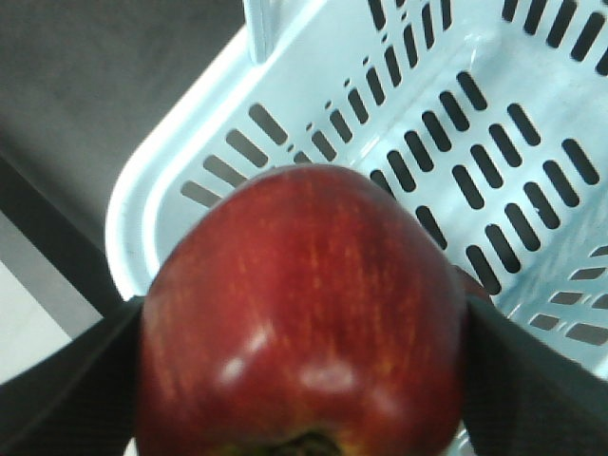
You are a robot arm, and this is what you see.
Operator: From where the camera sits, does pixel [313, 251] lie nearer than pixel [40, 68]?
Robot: yes
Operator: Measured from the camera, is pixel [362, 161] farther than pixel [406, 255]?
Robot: yes
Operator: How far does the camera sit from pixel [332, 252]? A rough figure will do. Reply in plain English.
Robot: 91 millimeters, roughly.
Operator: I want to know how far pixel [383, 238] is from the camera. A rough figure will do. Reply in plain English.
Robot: I'd estimate 96 millimeters.
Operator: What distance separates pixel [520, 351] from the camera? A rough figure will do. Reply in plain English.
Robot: It's 87 millimeters away.
